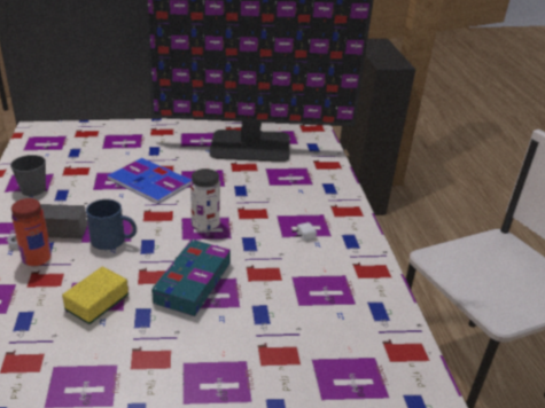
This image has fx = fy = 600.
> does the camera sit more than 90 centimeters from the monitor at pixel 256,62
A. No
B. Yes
B
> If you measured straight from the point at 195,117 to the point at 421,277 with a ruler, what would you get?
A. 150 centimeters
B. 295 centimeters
A
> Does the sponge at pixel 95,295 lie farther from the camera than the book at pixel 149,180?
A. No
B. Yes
A
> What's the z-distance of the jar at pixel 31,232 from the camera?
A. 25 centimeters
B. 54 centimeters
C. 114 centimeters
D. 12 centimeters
C
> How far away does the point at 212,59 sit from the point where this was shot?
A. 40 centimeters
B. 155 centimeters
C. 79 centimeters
B
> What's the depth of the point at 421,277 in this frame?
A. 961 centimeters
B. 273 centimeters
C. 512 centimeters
B
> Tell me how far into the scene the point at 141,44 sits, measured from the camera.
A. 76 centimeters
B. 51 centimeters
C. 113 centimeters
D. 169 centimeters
D
